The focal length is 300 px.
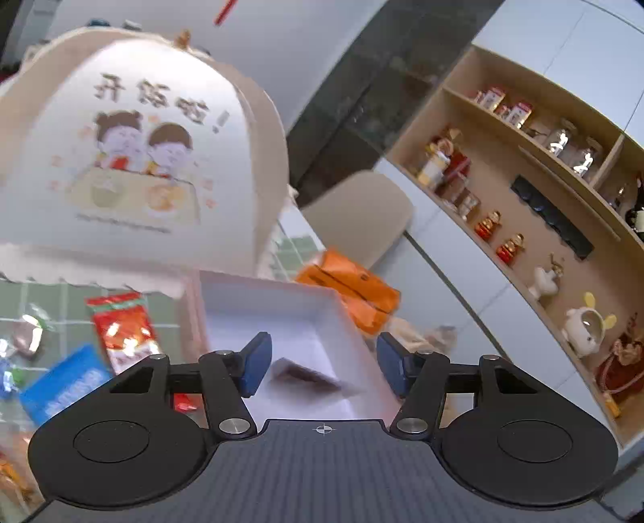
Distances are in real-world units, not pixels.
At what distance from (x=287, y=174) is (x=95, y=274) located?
50.2 centimetres

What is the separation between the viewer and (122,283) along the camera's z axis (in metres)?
0.285

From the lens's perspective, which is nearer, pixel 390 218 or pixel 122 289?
pixel 122 289

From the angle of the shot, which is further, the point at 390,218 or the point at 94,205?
the point at 390,218

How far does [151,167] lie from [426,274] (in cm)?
111.0

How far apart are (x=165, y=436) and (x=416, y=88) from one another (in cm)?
168.8

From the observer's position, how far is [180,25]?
3.718 feet

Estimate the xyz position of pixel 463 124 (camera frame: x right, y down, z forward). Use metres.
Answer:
(0.759, -0.760, 1.358)

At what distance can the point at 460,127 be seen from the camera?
137.1 cm

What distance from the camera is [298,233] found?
2.107 feet

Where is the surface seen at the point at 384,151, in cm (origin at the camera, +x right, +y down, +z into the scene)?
(31.5, -57.4, 142.1)

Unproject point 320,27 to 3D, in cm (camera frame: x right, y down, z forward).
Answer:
(-0.5, -153.5, 149.4)

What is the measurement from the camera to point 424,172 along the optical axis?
51.94 inches

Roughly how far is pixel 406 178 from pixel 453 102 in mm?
518

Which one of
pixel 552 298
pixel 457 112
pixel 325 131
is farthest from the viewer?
pixel 325 131

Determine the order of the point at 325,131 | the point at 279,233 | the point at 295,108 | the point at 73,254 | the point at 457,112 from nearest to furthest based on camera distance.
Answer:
the point at 73,254 → the point at 279,233 → the point at 457,112 → the point at 325,131 → the point at 295,108

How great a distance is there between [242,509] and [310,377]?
1.064 ft

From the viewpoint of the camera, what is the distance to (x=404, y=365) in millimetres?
96

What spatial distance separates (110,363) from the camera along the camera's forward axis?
8.39 inches

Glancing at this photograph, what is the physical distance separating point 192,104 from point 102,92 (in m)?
0.120

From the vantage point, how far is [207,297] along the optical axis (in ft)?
1.032

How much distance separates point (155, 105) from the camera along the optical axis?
0.903 ft

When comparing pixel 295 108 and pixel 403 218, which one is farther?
pixel 295 108
